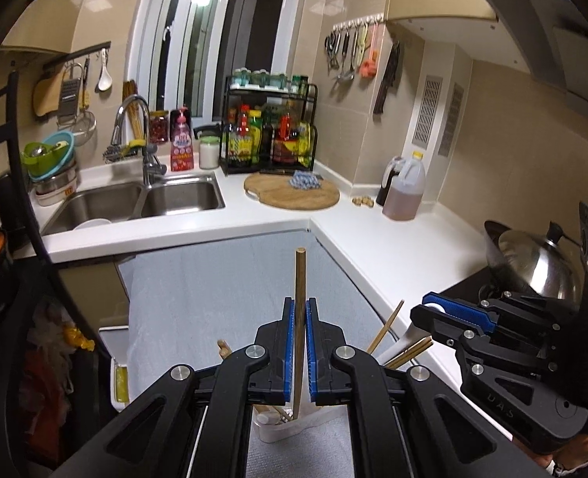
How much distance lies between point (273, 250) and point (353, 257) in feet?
0.68

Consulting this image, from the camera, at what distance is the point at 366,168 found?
837 millimetres

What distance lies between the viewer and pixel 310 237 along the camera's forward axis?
69.4 centimetres

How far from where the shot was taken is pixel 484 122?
60.4 centimetres

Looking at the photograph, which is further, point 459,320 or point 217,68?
point 217,68

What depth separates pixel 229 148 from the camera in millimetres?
918

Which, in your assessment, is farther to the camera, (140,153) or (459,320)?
(140,153)

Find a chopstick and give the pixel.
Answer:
(300,287)

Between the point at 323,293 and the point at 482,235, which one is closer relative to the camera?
the point at 323,293

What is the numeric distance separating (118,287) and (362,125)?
0.95 meters

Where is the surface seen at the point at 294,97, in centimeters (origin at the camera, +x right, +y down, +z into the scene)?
(-0.1, -62.8, 93.6)

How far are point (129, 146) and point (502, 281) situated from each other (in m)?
1.19

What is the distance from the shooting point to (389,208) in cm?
79.0

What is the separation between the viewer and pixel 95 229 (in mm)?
521

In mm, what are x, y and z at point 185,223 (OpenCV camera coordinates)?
(-296, -43, 610)

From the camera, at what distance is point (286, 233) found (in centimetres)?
70.2

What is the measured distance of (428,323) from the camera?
0.447 feet

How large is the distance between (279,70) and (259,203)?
30.22 inches
